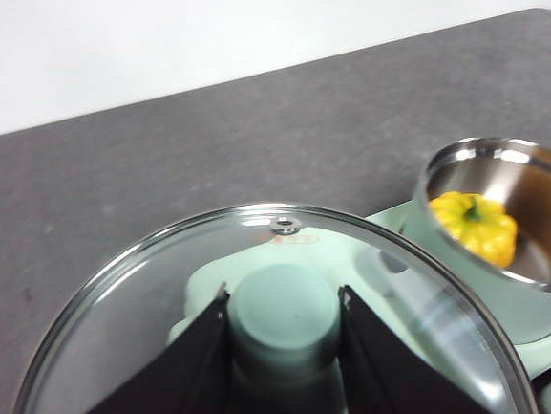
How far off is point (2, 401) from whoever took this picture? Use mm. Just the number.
367
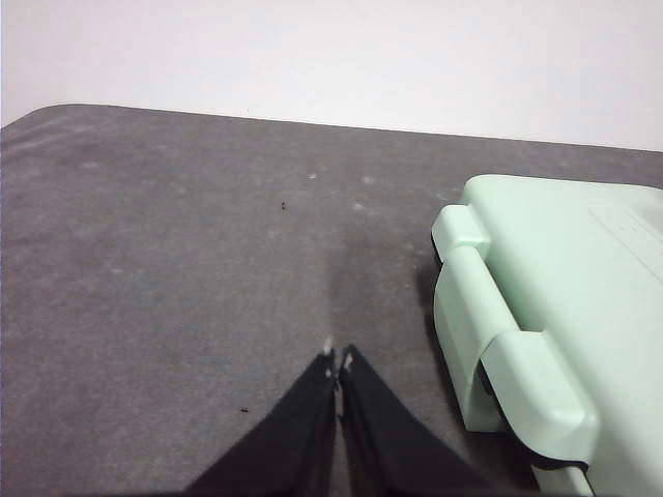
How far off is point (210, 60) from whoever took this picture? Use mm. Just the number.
651
